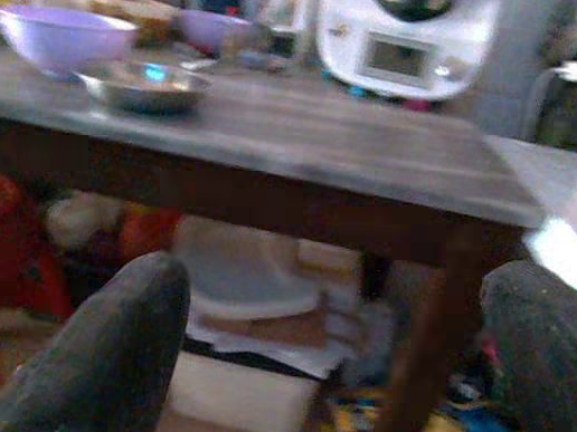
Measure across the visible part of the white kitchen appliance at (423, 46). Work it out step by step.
Physical size ≈ 28.3 cm
Edges: (319, 46), (491, 46)
Size in pixels = 491 - 319 = 172 px
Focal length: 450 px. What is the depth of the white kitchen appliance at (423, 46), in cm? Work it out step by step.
Distance = focal length · physical size / size in pixels = 450 · 28.3 / 172 = 74.0 cm
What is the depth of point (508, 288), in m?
0.09
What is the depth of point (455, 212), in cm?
43.4
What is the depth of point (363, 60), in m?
0.75
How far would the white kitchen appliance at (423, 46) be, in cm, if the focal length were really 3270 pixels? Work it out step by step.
Distance = focal length · physical size / size in pixels = 3270 · 28.3 / 172 = 538.0 cm
